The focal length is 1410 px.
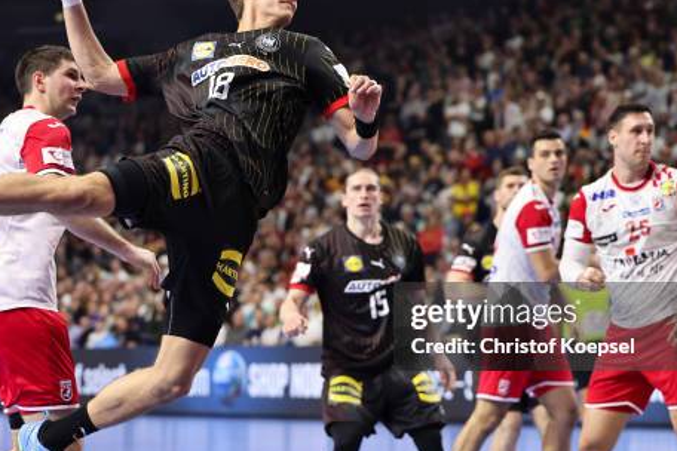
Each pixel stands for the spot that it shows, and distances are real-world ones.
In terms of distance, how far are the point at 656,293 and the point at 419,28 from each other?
76.1 feet

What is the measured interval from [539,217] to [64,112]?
11.2 feet

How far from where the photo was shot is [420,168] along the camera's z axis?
2391cm

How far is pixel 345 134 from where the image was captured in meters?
6.61

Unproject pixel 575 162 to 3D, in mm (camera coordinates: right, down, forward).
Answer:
(3433, -915, 20569)

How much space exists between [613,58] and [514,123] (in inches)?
79.5

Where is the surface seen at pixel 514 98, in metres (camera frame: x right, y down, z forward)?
(2.99, -2.16, 24.08)

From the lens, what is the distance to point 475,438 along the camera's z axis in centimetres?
968

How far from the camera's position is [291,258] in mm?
23083

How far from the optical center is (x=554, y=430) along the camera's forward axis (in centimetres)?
956

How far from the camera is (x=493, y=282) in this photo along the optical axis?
9976mm

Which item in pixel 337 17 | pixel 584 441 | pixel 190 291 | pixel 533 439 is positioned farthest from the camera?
pixel 337 17

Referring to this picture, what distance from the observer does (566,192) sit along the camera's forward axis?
796 inches

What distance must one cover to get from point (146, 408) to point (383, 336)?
3236 millimetres

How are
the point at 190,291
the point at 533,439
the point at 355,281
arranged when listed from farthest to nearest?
1. the point at 533,439
2. the point at 355,281
3. the point at 190,291

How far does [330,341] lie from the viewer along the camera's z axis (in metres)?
9.33

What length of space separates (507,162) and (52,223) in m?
16.0

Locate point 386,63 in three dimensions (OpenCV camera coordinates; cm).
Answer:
(100, -337, 2937)

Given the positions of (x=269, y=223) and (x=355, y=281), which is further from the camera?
(x=269, y=223)

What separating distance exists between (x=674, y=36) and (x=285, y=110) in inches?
711

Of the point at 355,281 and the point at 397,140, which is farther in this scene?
the point at 397,140

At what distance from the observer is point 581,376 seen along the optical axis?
13923 mm

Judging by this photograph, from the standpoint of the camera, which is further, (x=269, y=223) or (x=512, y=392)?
(x=269, y=223)
